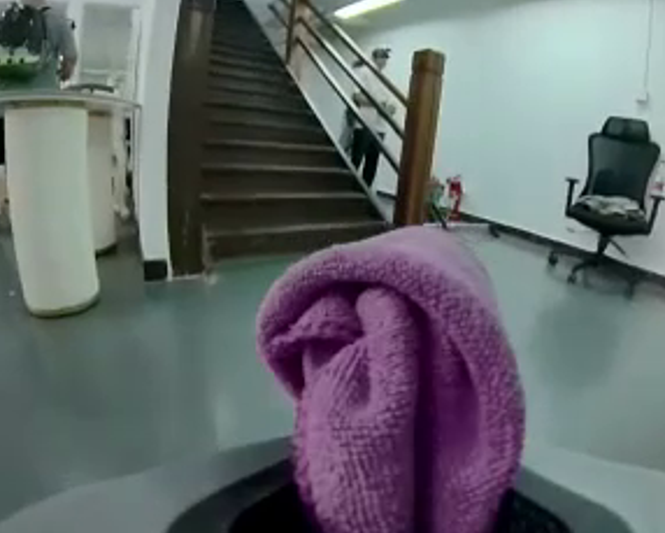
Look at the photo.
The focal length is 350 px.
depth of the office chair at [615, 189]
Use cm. The depth is 185.8 centimetres.
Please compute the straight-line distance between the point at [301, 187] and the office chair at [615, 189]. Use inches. Roughly 84.6 inches in a straight line.
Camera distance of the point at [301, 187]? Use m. Maybe 2.347 metres.
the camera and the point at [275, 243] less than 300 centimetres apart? yes
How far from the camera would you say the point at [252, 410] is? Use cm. Close to 83.1 centimetres.
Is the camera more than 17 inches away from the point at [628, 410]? yes
